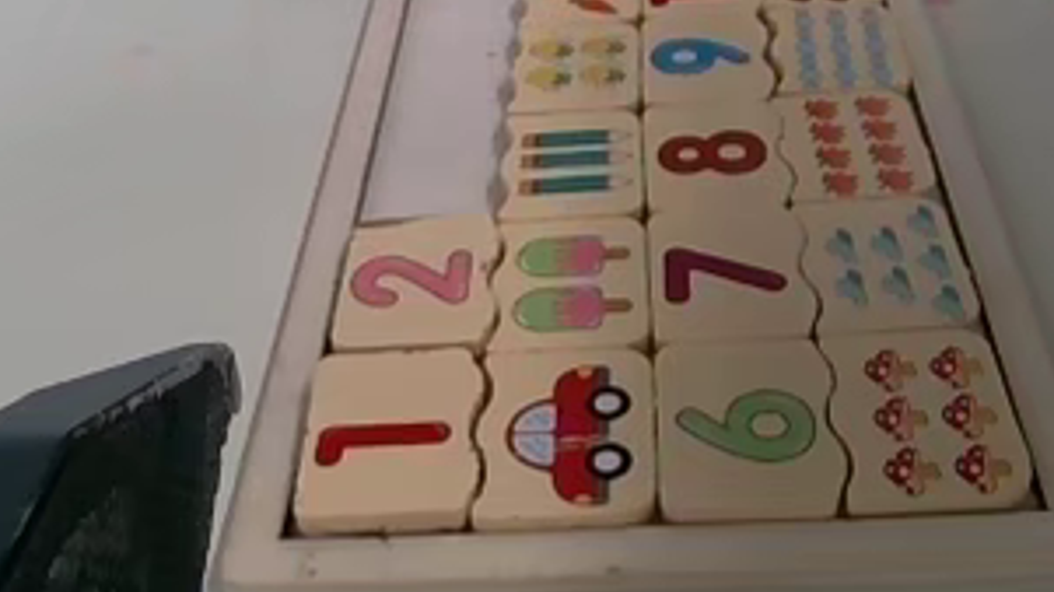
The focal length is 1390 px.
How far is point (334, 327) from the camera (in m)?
0.244
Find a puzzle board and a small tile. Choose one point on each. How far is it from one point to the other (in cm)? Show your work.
Puzzle board: at (660, 310), depth: about 23.8 cm
Small tile: at (565, 432), depth: about 21.8 cm
Difference in the image plane: about 2.4 cm
Depth difference = 23.8 - 21.8 = 2.0 cm
Distance = sqrt(difference in the image plane^2 + depth difference^2) = sqrt(2.4^2 + 2.0^2) = 3.1 cm
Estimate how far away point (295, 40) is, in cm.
33.1
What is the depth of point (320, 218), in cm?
27.2
